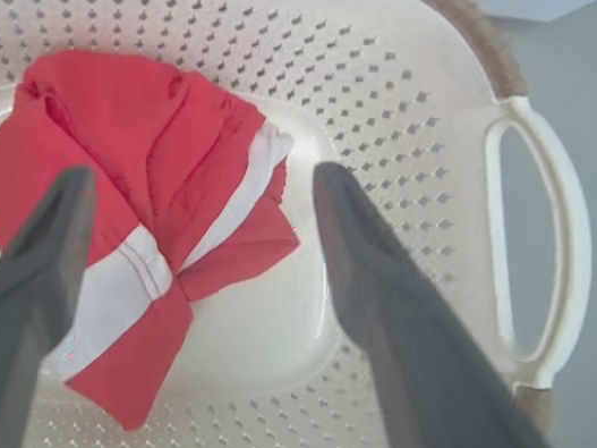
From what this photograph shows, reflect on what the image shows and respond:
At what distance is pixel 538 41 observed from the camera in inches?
17.49

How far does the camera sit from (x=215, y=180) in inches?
12.24

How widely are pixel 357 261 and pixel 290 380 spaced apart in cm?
29.1

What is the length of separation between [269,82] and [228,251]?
10.1 centimetres

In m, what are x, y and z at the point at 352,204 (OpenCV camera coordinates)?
(0.009, -0.003, 0.095)

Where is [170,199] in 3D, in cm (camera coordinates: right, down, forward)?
(-6.9, -1.3, 29.5)

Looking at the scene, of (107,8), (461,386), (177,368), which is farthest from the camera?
(177,368)

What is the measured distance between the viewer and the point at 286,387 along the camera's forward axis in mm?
360

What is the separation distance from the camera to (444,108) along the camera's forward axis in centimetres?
27.4

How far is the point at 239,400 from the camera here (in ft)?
1.133

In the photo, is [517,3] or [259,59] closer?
[259,59]

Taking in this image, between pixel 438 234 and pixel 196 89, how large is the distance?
0.150m

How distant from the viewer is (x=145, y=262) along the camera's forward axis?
0.280 meters

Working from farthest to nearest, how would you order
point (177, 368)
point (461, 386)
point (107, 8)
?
point (177, 368), point (107, 8), point (461, 386)

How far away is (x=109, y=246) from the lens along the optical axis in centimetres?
26.4

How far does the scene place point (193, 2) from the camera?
0.248 meters

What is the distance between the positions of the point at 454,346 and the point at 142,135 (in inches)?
9.01

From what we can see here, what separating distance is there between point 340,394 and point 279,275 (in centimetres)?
7.7

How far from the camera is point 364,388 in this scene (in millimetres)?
329

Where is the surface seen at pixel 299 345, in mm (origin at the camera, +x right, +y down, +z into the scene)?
(-1, 75, 369)

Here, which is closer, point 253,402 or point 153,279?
point 153,279

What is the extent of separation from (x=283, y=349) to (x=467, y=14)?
0.224 m

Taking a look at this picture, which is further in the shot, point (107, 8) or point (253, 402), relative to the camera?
point (253, 402)
